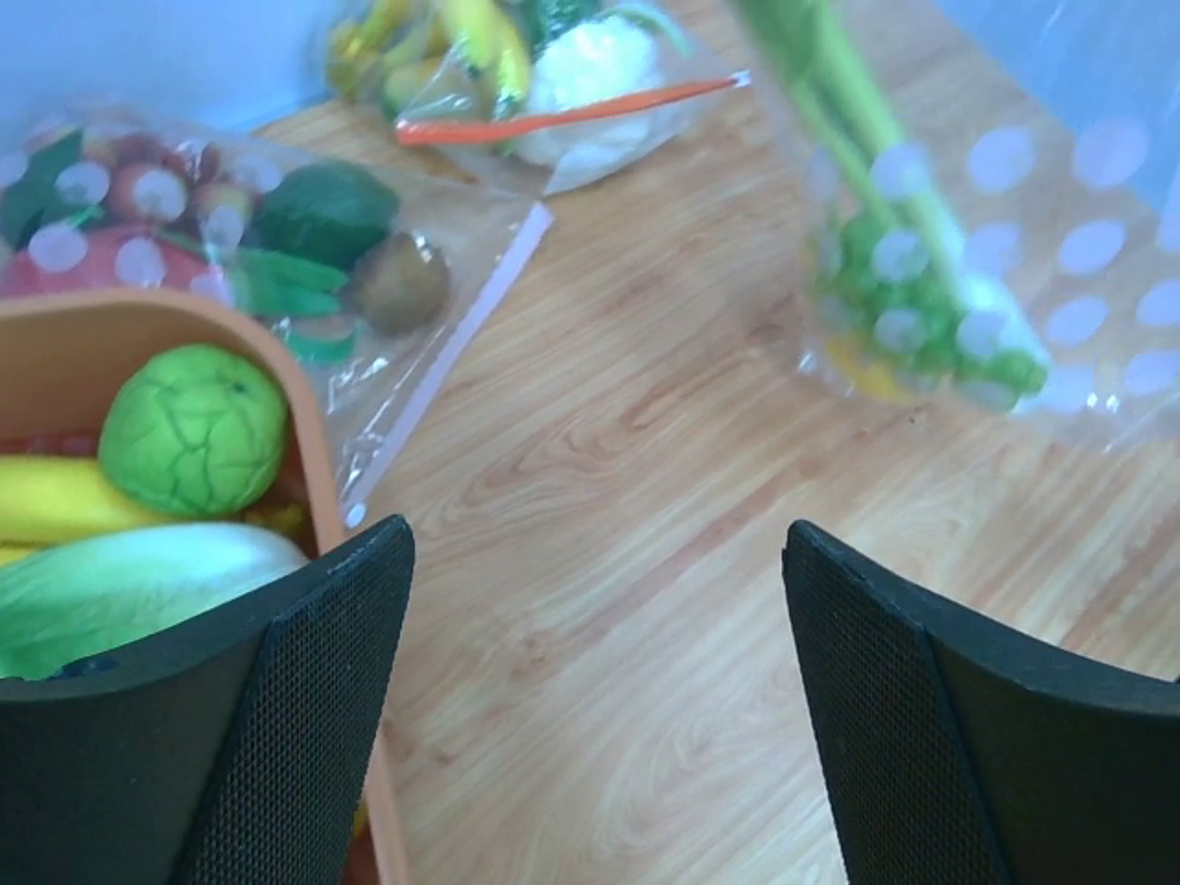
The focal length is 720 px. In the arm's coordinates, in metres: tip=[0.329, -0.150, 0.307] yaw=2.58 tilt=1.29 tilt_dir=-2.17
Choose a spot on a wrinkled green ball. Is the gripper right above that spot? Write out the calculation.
Wrinkled green ball: pixel (194, 432)
Going straight down, the gripper lands at: (531, 692)
Gap right in the picture ≈ -0.137 m
Gap up in the picture ≈ 0.072 m
Picture right, in the arm's axes = (cos(yaw), sin(yaw)) = (cos(2.58), sin(2.58)) = (-0.846, 0.533)
Picture up, in the arm's axes = (-sin(yaw), cos(yaw)) = (-0.533, -0.846)
Move = gap right · picture right + gap up · picture up = -0.137 · (-0.846, 0.533) + 0.072 · (-0.533, -0.846) = (0.078, -0.134) m
New position = tip + move = (0.329, -0.150) + (0.078, -0.134) = (0.407, -0.284) m
Distance to move = √(0.078² + (-0.134)²) = 0.155 m
Lined up (within 0.02 m)? 0.155 ≥ 0.02, so no
